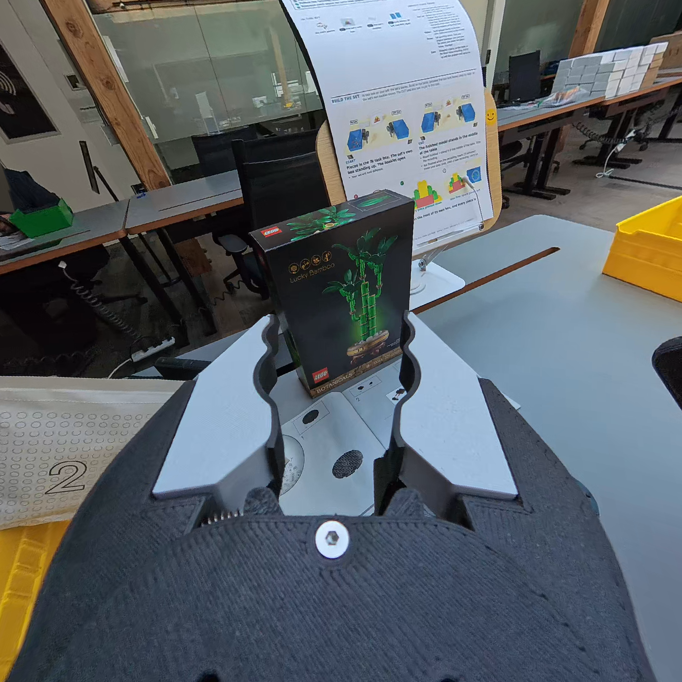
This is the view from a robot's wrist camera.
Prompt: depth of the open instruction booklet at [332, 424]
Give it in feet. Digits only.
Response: 1.4

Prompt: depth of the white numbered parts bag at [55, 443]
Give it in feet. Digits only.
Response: 0.8

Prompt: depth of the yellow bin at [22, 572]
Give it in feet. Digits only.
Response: 0.9

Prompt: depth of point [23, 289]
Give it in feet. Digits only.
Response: 4.2

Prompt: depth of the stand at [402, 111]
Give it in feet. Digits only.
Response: 1.4

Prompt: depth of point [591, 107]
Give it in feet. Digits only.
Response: 7.9

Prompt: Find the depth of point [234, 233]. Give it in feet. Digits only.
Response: 5.0

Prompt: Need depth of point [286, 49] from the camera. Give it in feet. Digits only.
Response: 10.3

